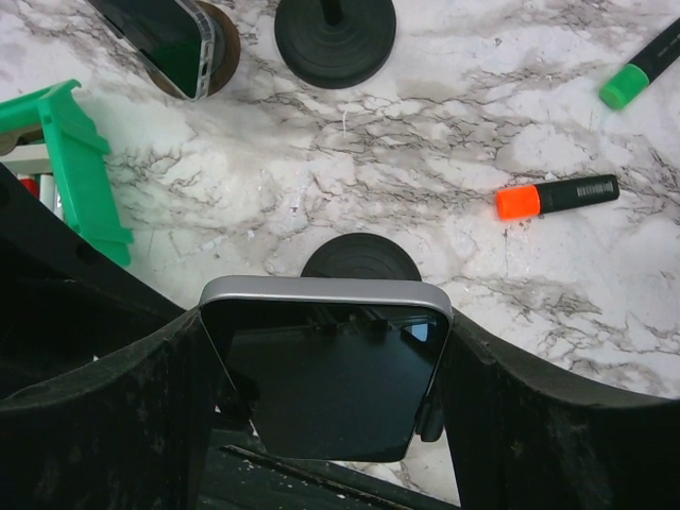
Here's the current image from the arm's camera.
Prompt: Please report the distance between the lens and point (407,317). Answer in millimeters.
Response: 121

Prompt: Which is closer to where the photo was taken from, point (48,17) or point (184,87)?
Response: point (184,87)

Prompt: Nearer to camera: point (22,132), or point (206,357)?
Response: point (206,357)

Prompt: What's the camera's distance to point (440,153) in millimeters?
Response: 382

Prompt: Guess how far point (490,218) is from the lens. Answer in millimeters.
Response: 379

